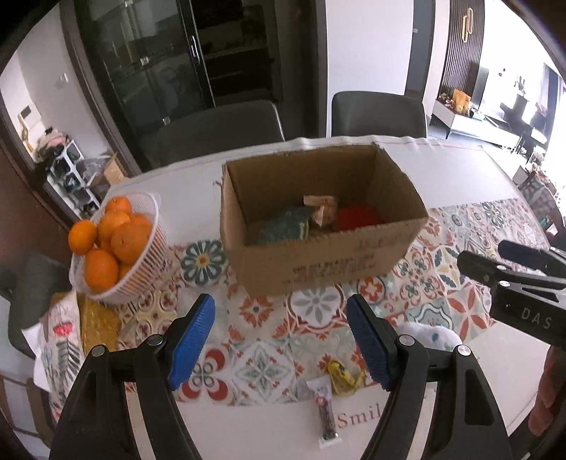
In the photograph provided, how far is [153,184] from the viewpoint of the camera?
1.718 ft

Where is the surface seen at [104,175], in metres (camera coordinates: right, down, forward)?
(-1.264, -0.466, 1.126)

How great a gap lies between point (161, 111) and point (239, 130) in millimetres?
1112

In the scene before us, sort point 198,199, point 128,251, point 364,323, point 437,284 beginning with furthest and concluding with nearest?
1. point 198,199
2. point 437,284
3. point 128,251
4. point 364,323

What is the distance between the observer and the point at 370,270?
0.981 ft

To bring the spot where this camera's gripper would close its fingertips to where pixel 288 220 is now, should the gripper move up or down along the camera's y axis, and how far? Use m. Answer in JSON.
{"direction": "up", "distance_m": 0.065}

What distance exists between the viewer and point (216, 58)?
2.061 m

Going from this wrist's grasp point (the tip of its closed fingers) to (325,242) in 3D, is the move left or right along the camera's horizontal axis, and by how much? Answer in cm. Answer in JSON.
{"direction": "right", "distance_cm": 4.5}

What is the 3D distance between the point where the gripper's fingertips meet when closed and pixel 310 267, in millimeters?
130

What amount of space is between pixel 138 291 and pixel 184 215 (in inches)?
7.57

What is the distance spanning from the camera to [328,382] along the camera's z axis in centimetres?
24.4

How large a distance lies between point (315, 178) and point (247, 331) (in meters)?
0.255

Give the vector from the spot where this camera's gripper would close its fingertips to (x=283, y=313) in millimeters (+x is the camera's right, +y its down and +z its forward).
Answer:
(5, 75, 184)

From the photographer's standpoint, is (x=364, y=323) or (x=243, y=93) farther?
(x=243, y=93)

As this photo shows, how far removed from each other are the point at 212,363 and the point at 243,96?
3.163 meters

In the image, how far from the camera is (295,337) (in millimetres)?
293

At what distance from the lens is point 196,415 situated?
0.753 feet

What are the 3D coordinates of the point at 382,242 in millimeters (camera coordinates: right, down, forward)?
(117, 2, 229)

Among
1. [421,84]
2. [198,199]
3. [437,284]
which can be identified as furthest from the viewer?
[421,84]

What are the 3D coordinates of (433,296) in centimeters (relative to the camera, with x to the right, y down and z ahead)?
(26.2, 9.6, 29.7)

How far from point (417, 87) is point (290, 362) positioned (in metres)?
3.466

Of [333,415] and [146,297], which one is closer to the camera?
[333,415]

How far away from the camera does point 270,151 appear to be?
1.766ft

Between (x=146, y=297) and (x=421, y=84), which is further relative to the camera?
(x=421, y=84)

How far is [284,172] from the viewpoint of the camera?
30.8 centimetres

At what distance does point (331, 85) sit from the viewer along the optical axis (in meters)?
1.077

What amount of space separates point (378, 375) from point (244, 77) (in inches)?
130.71
